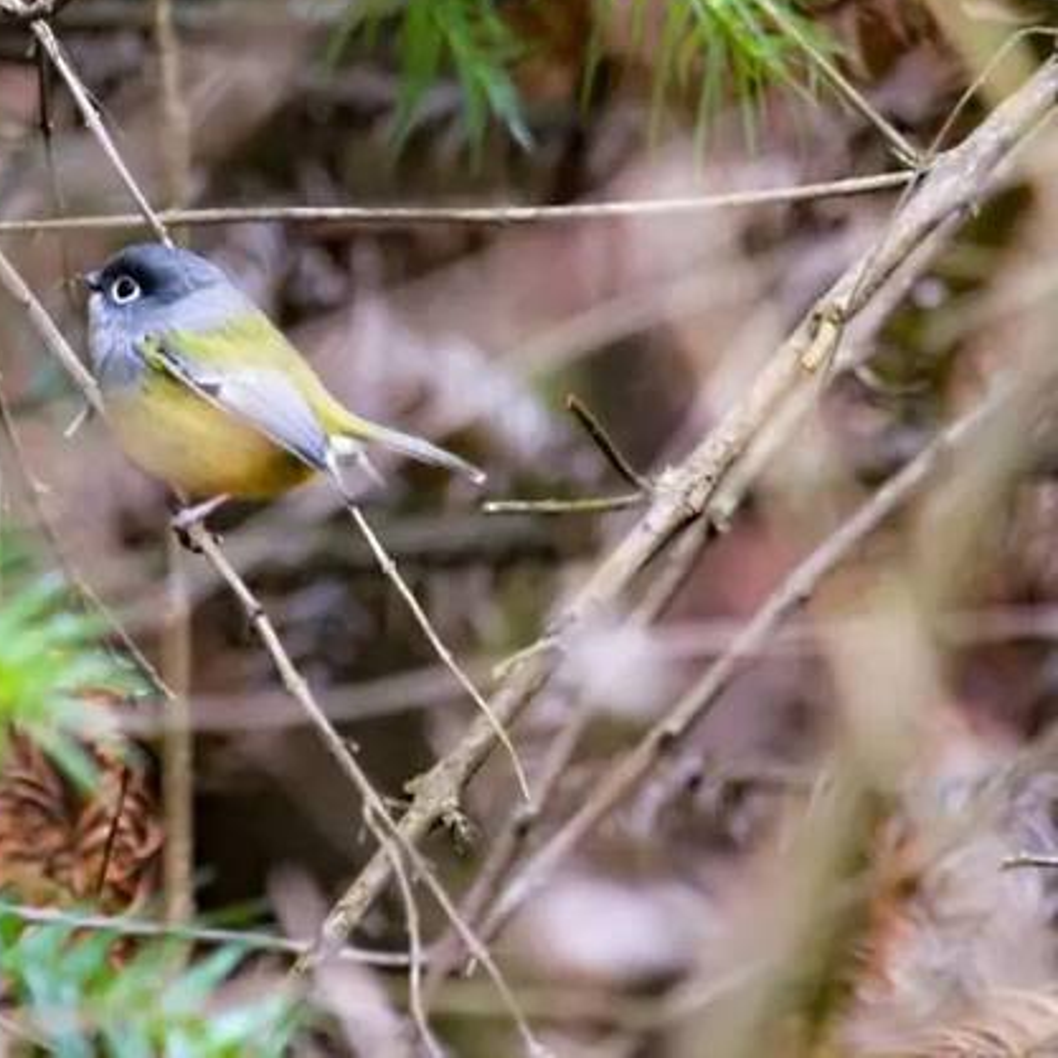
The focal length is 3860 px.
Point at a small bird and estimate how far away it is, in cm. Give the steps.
Pixel: (216, 386)
Edge pixels: (84, 280), (480, 483)
Apparent span = sqrt((480 - 84)**2 + (483 - 280)**2) = 445 px
True span ~ 11.7 cm
Distance = focal length * true span / apparent span = 3860 * 11.7 / 445 = 101.5 cm
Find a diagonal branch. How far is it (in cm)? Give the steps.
Pixel: (744, 650)
Edge pixels: (490, 934), (993, 391)
Apparent span = sqrt((993 - 490)**2 + (934 - 391)**2) = 740 px
True span ~ 16.5 cm
Distance = focal length * true span / apparent span = 3860 * 16.5 / 740 = 86.1 cm
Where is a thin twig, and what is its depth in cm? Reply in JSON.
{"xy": [318, 214], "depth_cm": 81.4}
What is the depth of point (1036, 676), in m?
1.23
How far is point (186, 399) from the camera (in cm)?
102.4
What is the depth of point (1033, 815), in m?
1.02
